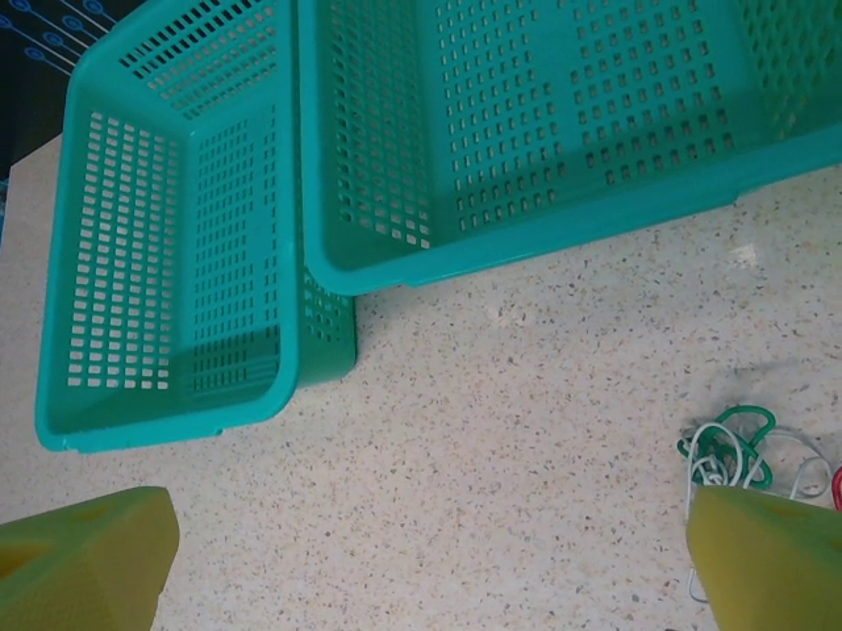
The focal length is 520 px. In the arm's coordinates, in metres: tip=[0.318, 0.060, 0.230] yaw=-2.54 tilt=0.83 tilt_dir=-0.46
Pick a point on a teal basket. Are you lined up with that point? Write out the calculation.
Teal basket: at (188, 321)
Where the gripper would land if lowered vertically: (620, 468)
Offset right in the image ≈ -0.365 m
Offset up in the image ≈ 0.127 m
Image right, in the arm's axes = (cos(yaw), sin(yaw)) = (cos(-2.54), sin(-2.54)) = (-0.824, -0.566)
Image up, in the arm's axes = (-sin(yaw), cos(yaw)) = (0.566, -0.824)
Move = offset right × image right + offset up × image up = -0.365 × (-0.824, -0.566) + 0.127 × (0.566, -0.824) = (0.373, 0.102) m
Goal = tip + move = (0.318, 0.060) + (0.373, 0.102) = (0.691, 0.162) m
Length of the move = √(0.373² + 0.102²) = 0.387 m
Lined up (within 0.02 m)? 0.387 ≥ 0.02, so no
